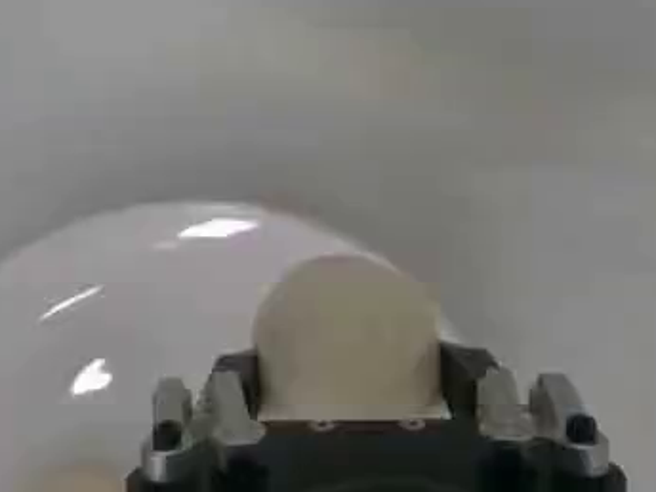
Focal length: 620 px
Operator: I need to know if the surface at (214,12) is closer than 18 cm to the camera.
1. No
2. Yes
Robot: 1.
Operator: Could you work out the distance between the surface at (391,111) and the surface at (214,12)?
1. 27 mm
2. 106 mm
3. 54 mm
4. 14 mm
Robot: 2.
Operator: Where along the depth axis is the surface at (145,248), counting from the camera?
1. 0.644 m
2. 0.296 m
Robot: 2.
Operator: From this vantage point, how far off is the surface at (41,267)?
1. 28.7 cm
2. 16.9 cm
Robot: 1.
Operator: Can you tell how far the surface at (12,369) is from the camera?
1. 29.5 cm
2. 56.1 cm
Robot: 1.
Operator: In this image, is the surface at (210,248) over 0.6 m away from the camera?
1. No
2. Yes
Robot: 1.
